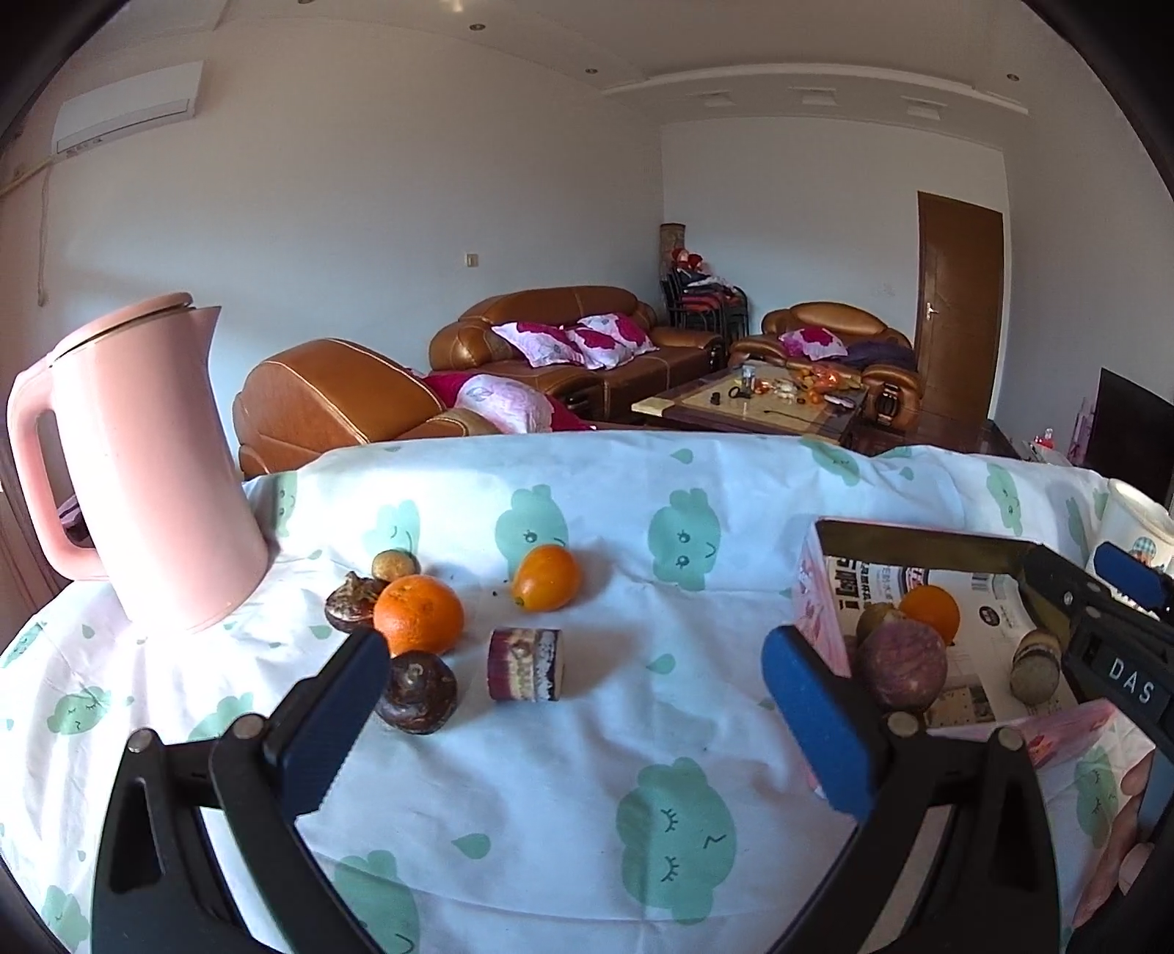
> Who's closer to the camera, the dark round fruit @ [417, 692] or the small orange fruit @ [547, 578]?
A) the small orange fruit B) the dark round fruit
B
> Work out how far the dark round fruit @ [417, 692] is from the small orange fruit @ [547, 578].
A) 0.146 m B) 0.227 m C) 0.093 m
C
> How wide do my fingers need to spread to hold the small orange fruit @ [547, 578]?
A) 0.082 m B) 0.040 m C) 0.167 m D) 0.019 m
B
